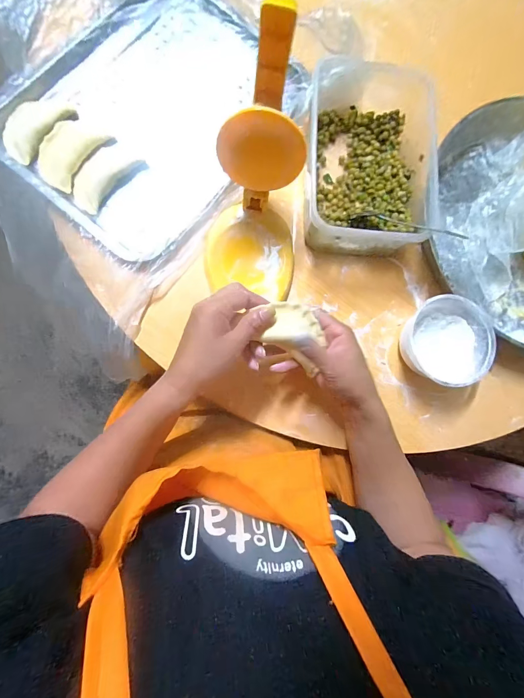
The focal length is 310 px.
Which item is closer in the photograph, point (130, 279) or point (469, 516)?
point (130, 279)

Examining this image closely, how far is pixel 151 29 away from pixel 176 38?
1.42 inches

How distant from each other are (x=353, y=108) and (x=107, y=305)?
0.449 metres

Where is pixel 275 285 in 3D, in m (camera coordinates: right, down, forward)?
(0.019, -0.086, 0.427)

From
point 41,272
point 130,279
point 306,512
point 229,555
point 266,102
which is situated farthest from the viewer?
point 41,272

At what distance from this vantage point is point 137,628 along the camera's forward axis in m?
0.171

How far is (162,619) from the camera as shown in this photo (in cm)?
17.8

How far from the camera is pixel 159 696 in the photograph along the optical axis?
0.489 feet

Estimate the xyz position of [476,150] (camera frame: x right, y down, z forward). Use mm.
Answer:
(338, -313, 496)

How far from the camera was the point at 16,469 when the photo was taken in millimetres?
1029

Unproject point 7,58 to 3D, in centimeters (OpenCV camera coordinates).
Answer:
(-34.4, -39.3, 42.5)

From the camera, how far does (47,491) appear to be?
0.311m

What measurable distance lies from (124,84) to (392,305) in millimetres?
503

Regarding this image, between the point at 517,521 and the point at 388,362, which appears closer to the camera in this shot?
the point at 388,362

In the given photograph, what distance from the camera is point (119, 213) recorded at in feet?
1.450

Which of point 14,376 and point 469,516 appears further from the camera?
point 14,376

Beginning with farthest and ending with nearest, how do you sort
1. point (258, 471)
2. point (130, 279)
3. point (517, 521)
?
point (517, 521), point (130, 279), point (258, 471)

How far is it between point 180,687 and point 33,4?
71.7cm

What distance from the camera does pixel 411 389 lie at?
1.444 feet

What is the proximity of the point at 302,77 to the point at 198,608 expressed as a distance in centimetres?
61.9

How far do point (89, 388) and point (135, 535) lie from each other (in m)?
1.034

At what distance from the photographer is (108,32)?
1.465 ft

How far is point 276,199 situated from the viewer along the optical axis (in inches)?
17.72
